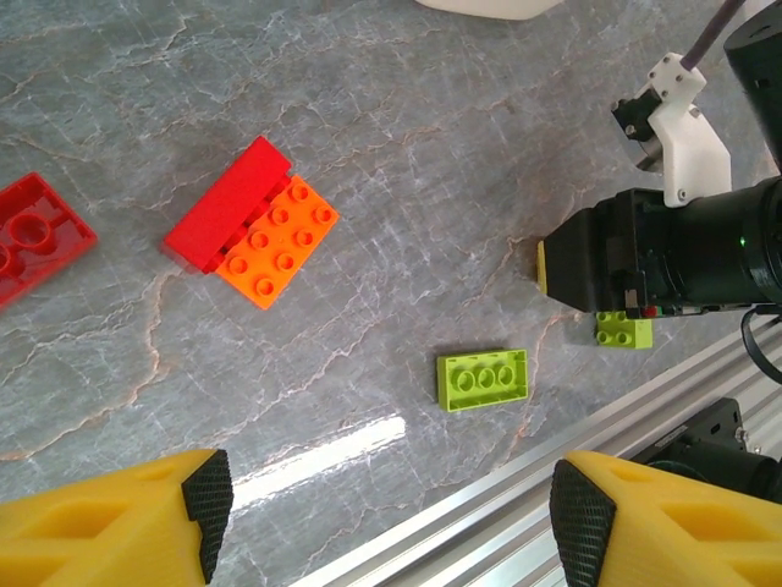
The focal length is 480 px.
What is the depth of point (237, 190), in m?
0.206
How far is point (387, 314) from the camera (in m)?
0.276
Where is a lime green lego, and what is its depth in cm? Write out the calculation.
Location: (482, 379)
Edges: (480, 354), (485, 406)
Apparent size = √((485 − 480)² + (406 − 354)²) = 52 px
Actual size ≈ 3.2 cm
Distance = focal length × actual size / apparent size = 480 × 3.2 / 52 = 29.5 cm
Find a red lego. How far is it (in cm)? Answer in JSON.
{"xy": [44, 235], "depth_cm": 18.3}
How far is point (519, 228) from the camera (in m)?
0.328
